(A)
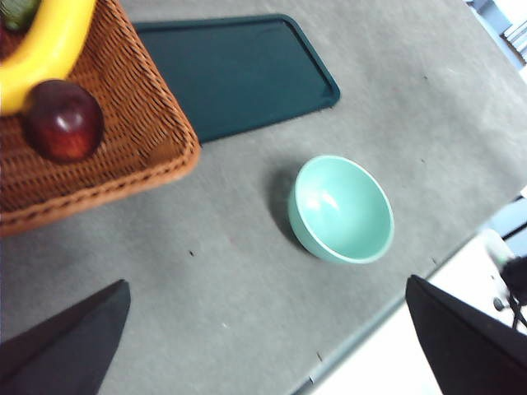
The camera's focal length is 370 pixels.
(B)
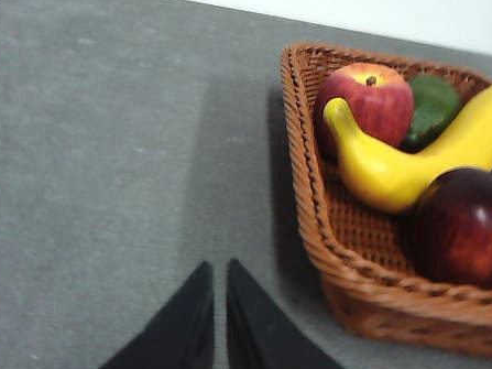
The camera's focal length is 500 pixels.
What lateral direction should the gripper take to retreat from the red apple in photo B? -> Left.
